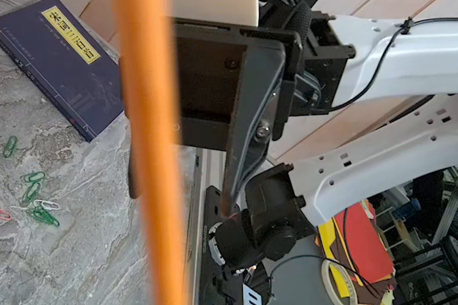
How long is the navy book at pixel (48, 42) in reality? I'd put the navy book at pixel (48, 42) at 17.9 centimeters.
